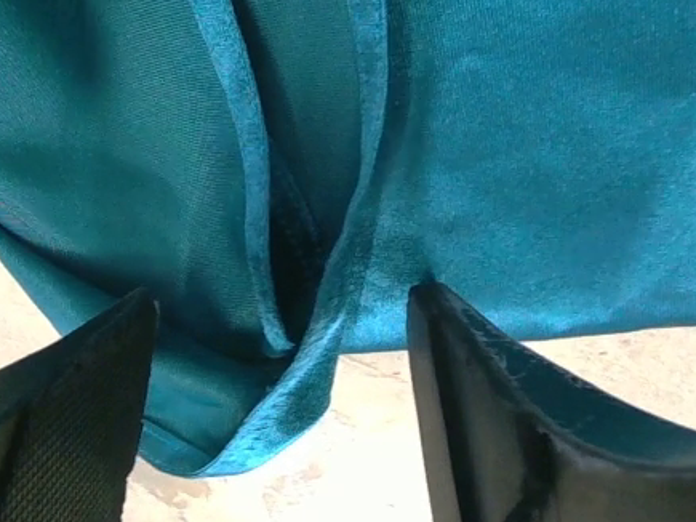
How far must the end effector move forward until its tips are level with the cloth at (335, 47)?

2.1 cm.

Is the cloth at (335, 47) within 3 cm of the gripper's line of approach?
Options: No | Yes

No

